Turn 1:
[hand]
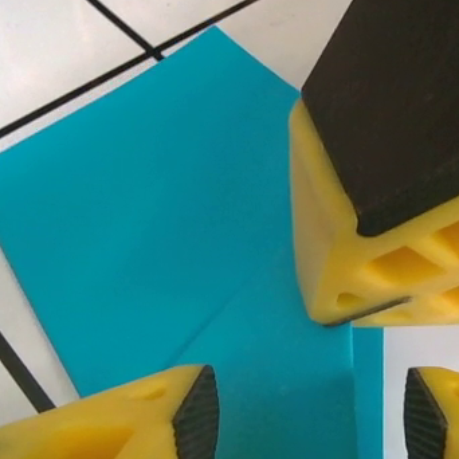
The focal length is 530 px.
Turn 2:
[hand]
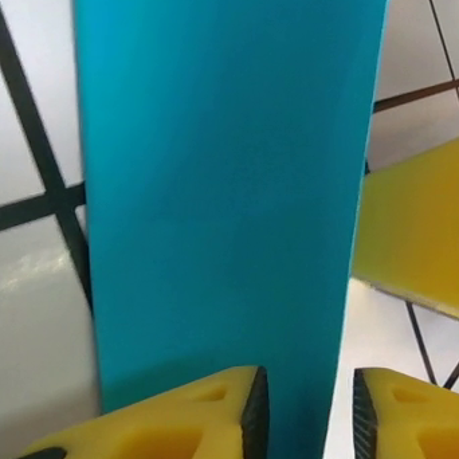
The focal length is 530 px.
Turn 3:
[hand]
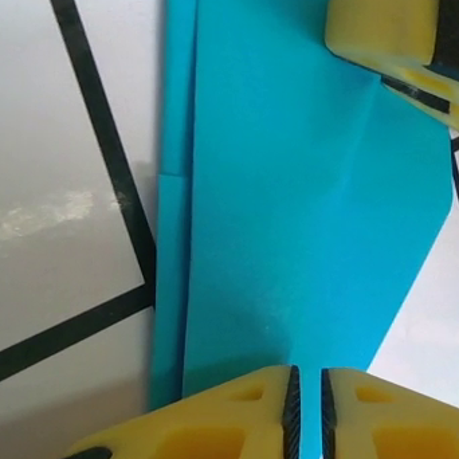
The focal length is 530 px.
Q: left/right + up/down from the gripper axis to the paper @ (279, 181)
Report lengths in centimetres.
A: Roughly 0.6 cm left and 2.7 cm up.
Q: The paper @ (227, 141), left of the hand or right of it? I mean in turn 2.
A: From what I can see, left.
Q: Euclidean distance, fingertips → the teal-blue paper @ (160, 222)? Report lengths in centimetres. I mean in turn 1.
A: Looks like 9.0 cm.
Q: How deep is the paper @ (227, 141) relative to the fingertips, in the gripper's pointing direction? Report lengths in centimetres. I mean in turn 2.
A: 4.1 cm ahead.
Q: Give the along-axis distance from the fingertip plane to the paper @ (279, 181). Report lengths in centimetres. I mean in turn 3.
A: The paper @ (279, 181): 2.9 cm.
